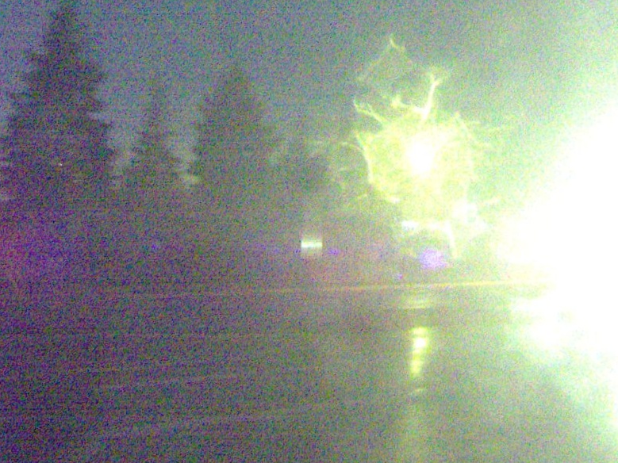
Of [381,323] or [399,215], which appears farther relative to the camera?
[399,215]

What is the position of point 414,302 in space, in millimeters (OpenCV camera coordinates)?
(2085, 1384, 16172)

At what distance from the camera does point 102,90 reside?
3433 centimetres

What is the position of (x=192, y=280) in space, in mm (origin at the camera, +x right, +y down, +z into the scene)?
(-3501, 1416, 23141)

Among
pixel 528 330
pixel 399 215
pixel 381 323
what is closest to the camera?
pixel 528 330

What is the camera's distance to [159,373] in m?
8.35

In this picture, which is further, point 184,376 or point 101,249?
point 101,249

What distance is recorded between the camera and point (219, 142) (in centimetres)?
4002

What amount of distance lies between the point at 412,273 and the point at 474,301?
1357 cm

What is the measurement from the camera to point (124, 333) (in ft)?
40.6

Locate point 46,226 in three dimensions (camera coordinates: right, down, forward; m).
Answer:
(-8.76, -0.18, 25.26)

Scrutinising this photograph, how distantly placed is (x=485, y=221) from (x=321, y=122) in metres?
30.1

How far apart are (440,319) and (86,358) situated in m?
8.50

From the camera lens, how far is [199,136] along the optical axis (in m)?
40.5

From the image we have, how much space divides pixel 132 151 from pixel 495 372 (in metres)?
30.5

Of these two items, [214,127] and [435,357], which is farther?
[214,127]

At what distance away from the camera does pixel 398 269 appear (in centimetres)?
3647

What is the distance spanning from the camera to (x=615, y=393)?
8060mm

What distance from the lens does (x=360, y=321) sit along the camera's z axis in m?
14.2

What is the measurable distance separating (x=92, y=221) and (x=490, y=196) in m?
32.5

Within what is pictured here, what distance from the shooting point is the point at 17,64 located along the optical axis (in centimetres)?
3398

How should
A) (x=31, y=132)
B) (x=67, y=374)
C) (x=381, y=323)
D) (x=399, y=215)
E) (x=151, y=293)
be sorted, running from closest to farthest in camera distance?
(x=67, y=374) < (x=381, y=323) < (x=151, y=293) < (x=31, y=132) < (x=399, y=215)

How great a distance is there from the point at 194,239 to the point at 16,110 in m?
10.2
